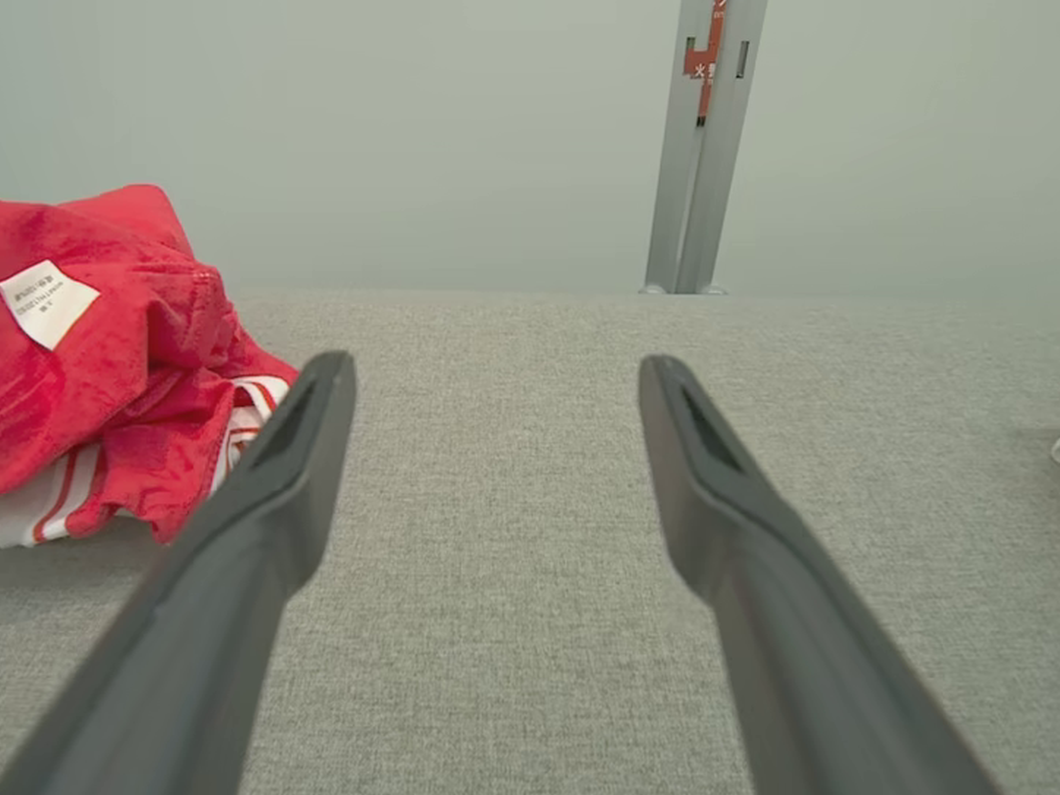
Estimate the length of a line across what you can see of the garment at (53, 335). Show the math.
Physical size ≈ 12.2 cm
Opposite edges: (41, 206), (72, 535)
Apparent size = √((72 − 41)² + (535 − 206)²) = 330 px
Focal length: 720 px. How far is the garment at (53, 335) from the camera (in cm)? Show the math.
Depth = focal length × physical size ÷ apparent size = 720 × 12.2 ÷ 330 = 26.6 cm
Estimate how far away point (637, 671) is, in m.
0.228
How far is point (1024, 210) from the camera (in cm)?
75.9
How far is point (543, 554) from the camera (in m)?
0.269
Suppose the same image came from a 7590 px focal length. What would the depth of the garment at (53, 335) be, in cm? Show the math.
Depth = focal length × physical size ÷ apparent size = 7590 × 12.2 ÷ 330 = 280.6 cm
